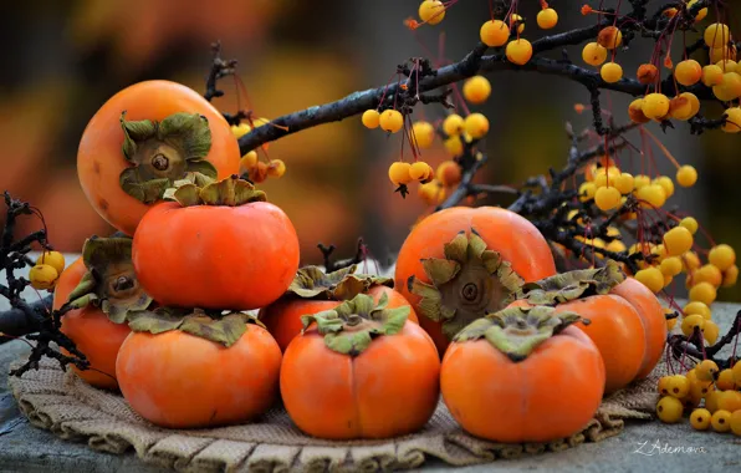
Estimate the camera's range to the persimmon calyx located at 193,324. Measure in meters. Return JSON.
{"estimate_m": 0.622}
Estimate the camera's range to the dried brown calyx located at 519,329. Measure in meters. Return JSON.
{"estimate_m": 0.589}
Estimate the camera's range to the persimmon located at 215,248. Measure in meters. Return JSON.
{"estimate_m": 0.628}
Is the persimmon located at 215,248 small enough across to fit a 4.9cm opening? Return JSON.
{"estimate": false}
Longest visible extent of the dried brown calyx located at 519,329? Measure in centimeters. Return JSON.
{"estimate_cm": 5.7}
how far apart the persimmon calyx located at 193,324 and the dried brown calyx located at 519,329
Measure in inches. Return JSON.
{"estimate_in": 5.7}
